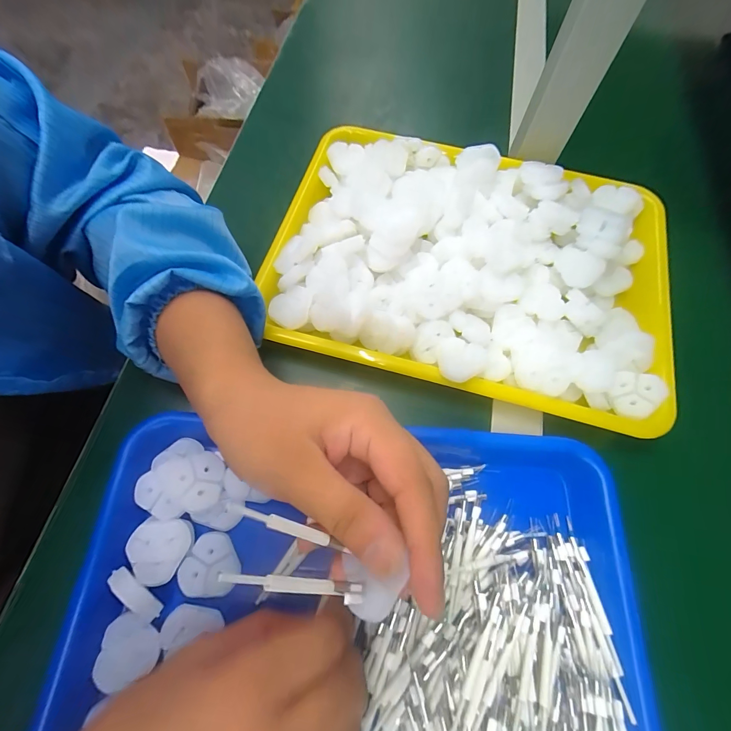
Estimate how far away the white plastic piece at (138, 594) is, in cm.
21.7
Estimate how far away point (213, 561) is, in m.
0.226
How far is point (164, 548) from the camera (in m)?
0.222
